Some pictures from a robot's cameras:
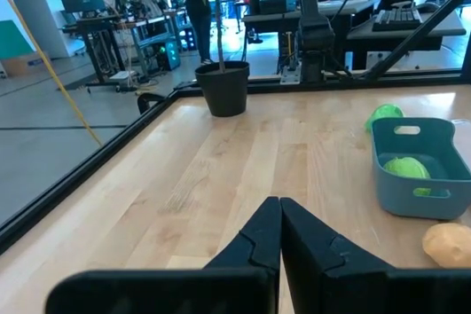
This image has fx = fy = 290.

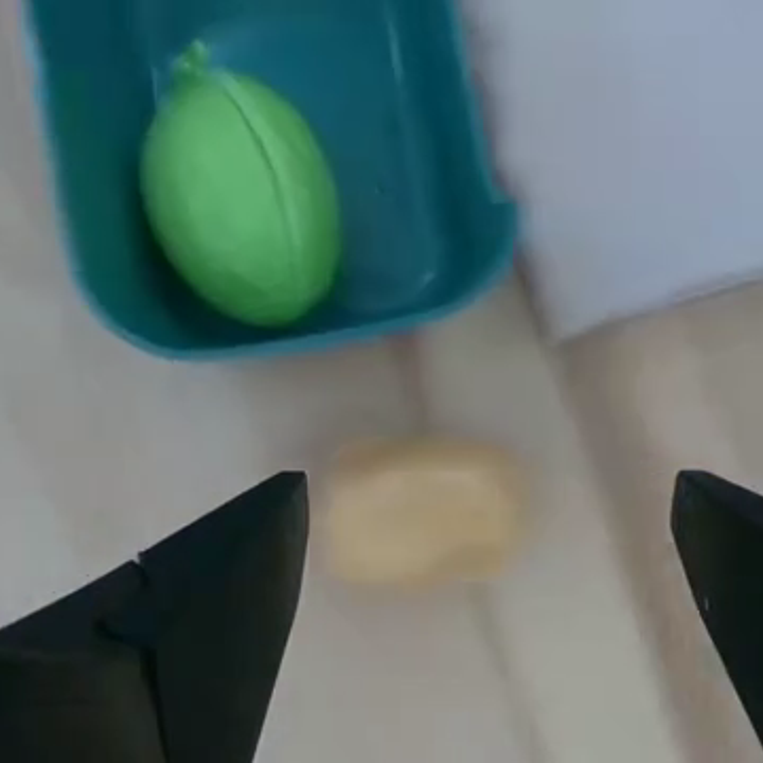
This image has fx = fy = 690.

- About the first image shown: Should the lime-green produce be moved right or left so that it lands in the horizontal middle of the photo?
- Left.
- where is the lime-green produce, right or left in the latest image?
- Left.
